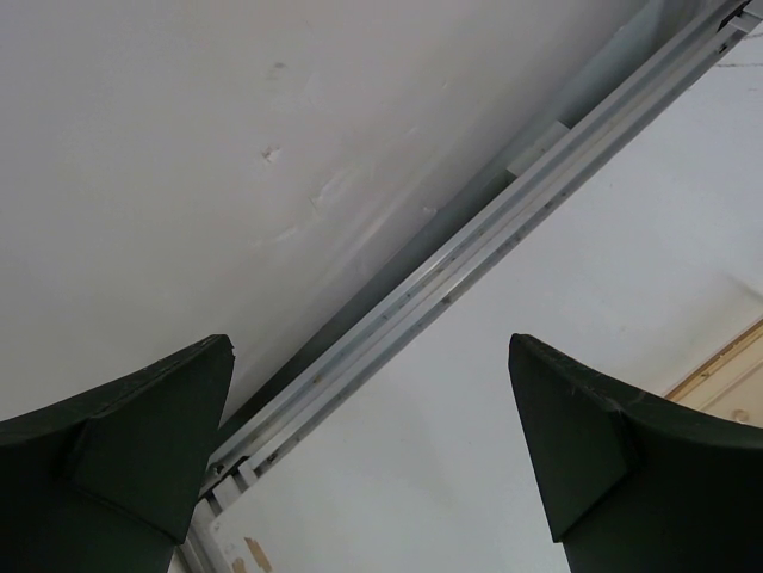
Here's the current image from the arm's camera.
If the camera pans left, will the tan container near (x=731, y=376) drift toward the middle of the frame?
No.
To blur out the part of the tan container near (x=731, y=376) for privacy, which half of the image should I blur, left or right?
Right.
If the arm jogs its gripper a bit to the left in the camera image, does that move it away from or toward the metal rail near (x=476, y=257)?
Away from.
